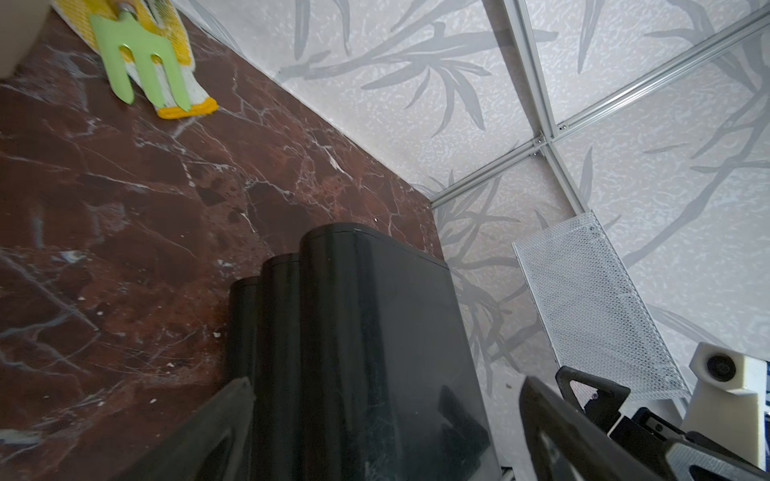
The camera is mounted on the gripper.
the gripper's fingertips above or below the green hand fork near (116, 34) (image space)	below
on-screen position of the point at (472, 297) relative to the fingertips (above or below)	above
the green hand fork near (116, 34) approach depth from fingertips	282 mm
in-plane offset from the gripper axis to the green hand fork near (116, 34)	280 mm to the left and 140 mm up
